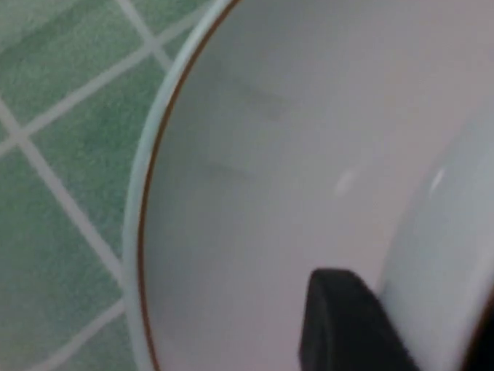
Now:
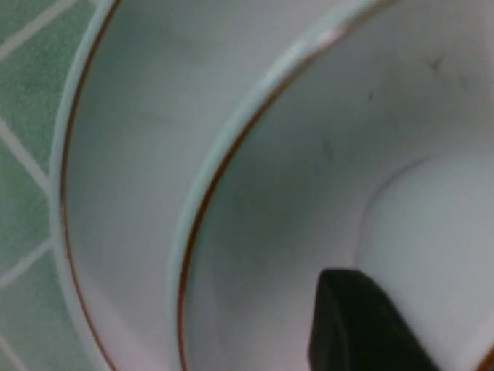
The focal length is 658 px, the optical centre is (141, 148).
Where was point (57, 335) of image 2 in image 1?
out of view
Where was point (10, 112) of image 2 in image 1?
[66, 169]
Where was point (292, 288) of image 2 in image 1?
hidden
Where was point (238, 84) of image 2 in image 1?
[303, 139]
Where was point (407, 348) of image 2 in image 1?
on the gripper
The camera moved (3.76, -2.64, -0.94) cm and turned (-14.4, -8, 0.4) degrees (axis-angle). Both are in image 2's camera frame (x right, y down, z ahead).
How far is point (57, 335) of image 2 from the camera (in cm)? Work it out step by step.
Match in image 1: out of view, so can't triangulate
Estimated depth: about 18.5 cm
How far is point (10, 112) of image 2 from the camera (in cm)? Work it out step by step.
Match in image 1: (66, 169)
Lens distortion: small
Corrected for the turn = (66, 169) rotated by (14.4, 8, -0.4) degrees = (158, 2)
Disparity in x = 158 - 10 = 148 px
Pixels from centre = 158 - 141 = 17 px
Depth = (focal length * move right - pixels from centre * move ahead) / disparity = (658 * 3.76 - 17 * (-0.94)) / 148 = (2474.08 - (-15.98)) / 148 = 2490.06 / 148 = 16.8 cm
